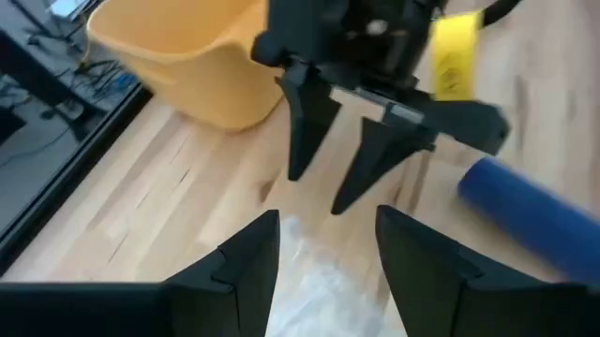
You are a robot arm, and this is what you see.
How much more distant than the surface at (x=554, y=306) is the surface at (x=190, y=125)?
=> Around 0.33 m.
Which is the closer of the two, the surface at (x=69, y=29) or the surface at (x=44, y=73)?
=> The surface at (x=44, y=73).
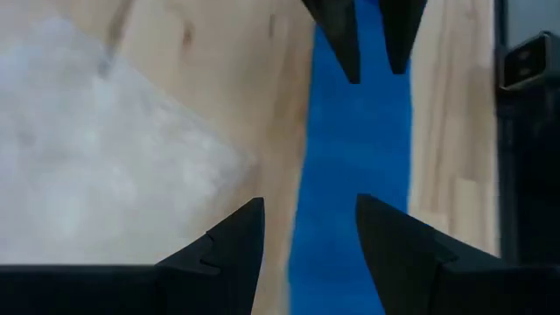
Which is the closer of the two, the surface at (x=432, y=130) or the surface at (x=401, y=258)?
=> The surface at (x=401, y=258).
